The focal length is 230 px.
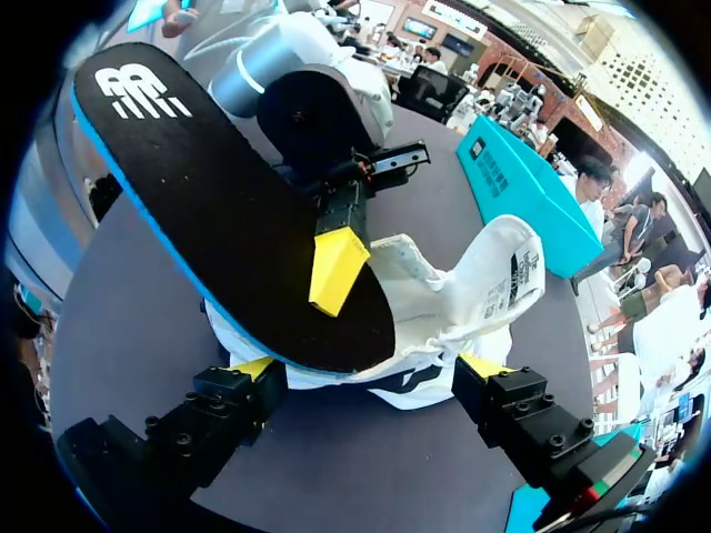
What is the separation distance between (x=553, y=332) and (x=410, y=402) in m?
0.342

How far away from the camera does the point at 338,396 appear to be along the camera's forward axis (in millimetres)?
188

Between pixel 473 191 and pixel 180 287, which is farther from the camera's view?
pixel 473 191

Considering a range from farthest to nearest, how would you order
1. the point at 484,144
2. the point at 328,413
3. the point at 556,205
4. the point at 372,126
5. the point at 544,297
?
1. the point at 484,144
2. the point at 544,297
3. the point at 556,205
4. the point at 328,413
5. the point at 372,126

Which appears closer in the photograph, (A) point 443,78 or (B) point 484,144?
(B) point 484,144

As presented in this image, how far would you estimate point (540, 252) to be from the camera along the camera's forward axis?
3.96 inches

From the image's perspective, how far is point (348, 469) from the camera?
15.3 cm

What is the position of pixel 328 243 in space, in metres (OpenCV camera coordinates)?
(-0.021, -0.014, 0.112)

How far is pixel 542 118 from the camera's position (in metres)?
2.774

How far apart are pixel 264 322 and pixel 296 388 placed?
0.124 metres

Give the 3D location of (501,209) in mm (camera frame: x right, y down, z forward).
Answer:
(238, -116, 366)

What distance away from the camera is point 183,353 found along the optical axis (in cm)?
15.6

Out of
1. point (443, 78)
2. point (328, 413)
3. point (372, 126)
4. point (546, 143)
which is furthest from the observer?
point (546, 143)

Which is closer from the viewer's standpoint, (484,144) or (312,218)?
(312,218)

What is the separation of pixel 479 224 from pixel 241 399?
0.444m

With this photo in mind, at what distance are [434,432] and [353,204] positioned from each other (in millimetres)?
225

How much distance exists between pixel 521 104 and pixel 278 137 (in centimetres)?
495.9

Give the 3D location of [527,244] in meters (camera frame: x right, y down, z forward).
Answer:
(0.085, -0.015, 0.106)

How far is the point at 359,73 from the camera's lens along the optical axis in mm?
177

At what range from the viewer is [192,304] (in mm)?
181

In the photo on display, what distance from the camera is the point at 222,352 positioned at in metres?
0.172

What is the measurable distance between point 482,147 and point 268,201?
0.532 metres

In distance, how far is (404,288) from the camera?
0.548 feet
